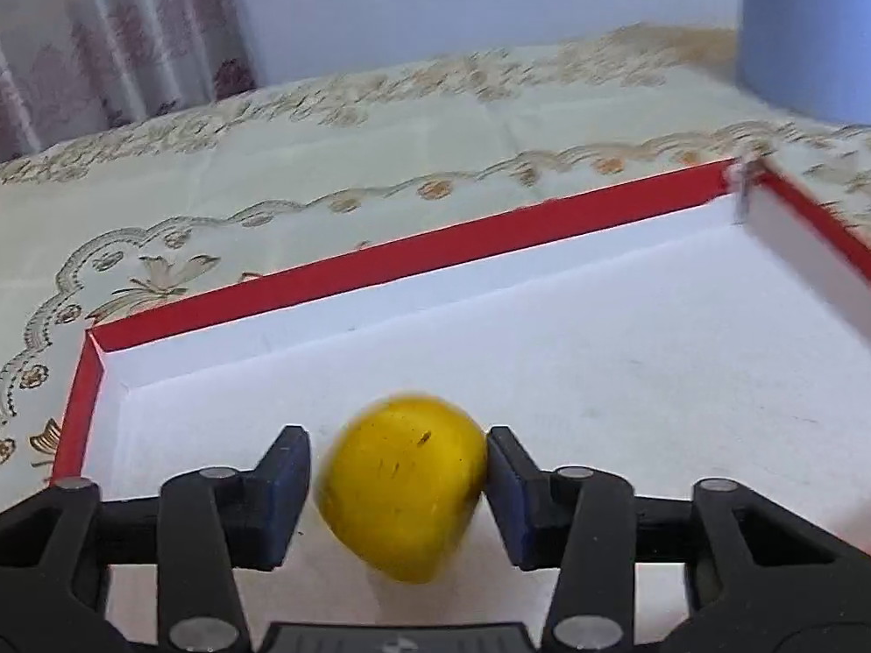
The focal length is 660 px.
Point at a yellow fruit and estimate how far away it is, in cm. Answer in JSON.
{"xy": [405, 474], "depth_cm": 12.7}
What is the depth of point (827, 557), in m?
0.07
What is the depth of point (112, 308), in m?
0.33
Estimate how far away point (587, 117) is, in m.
0.43
